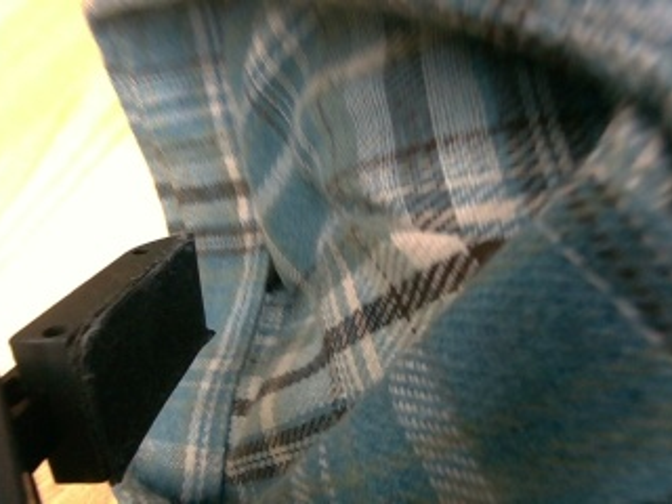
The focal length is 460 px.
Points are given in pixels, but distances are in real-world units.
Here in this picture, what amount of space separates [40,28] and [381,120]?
0.167 metres

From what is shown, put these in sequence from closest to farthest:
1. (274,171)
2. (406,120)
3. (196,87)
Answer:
(406,120)
(274,171)
(196,87)

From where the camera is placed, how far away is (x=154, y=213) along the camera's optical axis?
0.514 ft

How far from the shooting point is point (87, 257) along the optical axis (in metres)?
0.157

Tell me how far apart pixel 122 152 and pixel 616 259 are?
6.34 inches

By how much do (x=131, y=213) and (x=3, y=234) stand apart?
0.146 feet

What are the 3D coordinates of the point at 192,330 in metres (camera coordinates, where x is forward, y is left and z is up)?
(0.103, 0.031, -0.017)

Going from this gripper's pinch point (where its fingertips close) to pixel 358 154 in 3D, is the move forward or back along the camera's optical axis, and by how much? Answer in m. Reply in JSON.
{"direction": "back", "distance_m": 0.044}

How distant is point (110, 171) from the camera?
161mm

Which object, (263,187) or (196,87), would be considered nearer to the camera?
(263,187)

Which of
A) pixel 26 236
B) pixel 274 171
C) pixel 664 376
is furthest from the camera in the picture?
pixel 26 236

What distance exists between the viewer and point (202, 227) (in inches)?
5.03

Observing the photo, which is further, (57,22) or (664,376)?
(57,22)

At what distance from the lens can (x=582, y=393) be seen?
0.128 ft

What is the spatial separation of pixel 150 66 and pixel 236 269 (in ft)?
0.183

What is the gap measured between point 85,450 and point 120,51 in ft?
0.304

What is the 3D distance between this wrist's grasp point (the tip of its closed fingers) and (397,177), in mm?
53

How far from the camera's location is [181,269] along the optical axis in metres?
0.098

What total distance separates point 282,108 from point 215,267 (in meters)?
0.056

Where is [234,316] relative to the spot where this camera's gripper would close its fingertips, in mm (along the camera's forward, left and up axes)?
(9, 45, -9)

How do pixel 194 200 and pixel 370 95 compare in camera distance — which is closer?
pixel 370 95

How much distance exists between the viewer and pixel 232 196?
12.9cm

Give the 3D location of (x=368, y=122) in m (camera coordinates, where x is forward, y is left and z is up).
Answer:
(0.068, -0.005, 0.019)

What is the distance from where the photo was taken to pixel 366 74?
0.224 ft

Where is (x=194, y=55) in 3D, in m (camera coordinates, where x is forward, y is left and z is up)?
(0.117, 0.035, 0.049)

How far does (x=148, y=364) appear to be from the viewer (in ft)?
0.282

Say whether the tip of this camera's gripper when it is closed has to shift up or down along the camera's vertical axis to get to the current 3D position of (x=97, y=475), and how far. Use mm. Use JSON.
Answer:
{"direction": "down", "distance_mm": 27}
